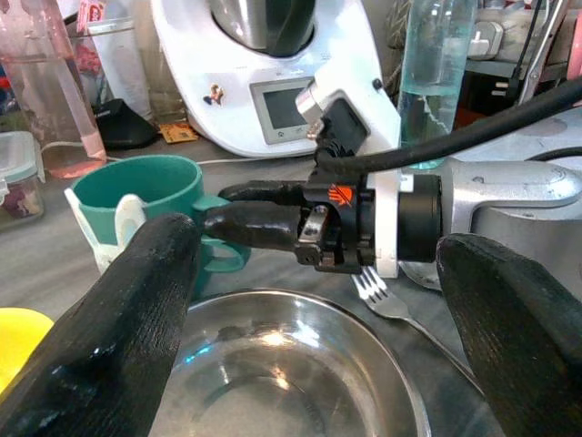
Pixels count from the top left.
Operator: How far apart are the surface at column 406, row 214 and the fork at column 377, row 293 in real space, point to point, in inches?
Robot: 4.2 in.
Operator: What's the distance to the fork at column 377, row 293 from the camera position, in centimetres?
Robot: 26.8 cm.
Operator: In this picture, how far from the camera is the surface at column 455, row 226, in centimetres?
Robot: 17.3 cm.
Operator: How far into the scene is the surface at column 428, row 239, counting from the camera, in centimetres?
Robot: 17.8 cm.
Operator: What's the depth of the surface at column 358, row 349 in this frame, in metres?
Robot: 0.205 m.
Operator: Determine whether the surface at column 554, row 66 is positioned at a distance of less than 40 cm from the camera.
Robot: No.
